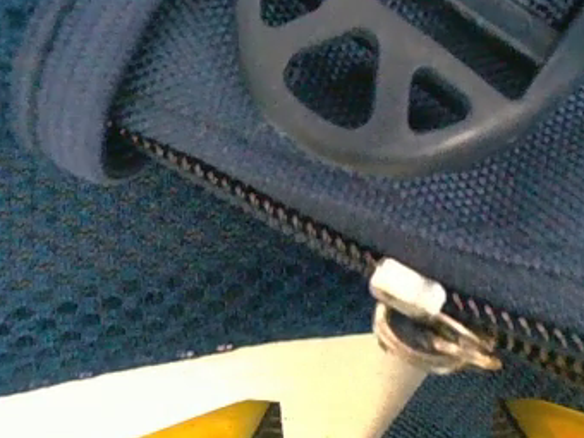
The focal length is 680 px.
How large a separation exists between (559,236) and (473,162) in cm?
1.0

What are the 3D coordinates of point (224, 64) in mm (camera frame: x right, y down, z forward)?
(-6, -15, 64)

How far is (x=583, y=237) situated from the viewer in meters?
0.058

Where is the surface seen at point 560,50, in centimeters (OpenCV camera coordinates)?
(2.3, -1.5, 5.5)

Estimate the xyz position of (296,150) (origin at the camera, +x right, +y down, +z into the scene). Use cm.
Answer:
(0.1, -0.6, 6.3)

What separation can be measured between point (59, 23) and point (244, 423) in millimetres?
50

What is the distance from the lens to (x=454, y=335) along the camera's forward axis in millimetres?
63

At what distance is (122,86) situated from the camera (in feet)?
0.218

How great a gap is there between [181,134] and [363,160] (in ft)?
0.061

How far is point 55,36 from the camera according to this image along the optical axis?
6.4cm

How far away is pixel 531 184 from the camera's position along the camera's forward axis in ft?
0.194

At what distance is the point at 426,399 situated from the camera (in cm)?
11.5

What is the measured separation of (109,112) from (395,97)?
0.091ft

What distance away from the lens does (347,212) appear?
6.3cm

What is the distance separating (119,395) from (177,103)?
7.2 centimetres

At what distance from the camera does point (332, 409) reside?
0.389ft

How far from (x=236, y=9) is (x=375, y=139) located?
0.018m

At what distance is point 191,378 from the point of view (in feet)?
0.395
